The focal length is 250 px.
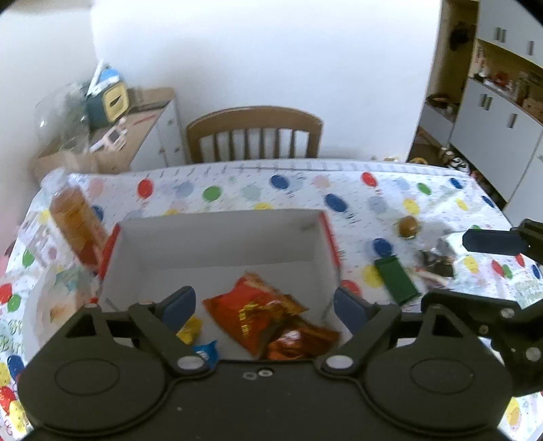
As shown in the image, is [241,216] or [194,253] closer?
[241,216]

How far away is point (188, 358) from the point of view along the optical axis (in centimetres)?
6.0

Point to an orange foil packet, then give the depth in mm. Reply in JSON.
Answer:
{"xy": [299, 343], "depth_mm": 250}

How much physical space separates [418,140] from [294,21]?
2.26 metres

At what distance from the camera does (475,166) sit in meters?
1.77

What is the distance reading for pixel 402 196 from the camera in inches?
20.03

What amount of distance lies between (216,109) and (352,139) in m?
0.71

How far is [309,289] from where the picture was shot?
354mm

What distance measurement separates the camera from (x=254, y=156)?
89.8cm

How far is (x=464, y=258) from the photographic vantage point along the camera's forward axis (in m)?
0.39

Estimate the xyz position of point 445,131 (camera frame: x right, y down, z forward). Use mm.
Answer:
(1917, -1075, 2080)

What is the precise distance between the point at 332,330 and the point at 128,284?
10.89 inches

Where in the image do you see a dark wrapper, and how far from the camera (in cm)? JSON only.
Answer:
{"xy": [435, 265], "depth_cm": 35.4}

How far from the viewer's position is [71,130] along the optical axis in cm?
56.3

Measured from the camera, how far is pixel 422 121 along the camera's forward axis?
2413 mm

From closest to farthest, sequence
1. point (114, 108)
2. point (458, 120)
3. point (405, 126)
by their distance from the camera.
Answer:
point (114, 108) < point (405, 126) < point (458, 120)

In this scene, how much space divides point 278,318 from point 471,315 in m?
0.22

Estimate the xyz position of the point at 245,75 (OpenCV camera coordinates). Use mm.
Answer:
(-93, -673, 946)

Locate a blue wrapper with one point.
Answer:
(208,353)

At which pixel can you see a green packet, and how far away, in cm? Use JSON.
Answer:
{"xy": [397, 281], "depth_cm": 35.4}

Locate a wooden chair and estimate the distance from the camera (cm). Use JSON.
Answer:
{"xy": [254, 117], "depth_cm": 77.0}

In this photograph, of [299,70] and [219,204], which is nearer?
[219,204]

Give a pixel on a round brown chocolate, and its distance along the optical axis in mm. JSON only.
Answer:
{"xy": [409, 226], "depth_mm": 413}
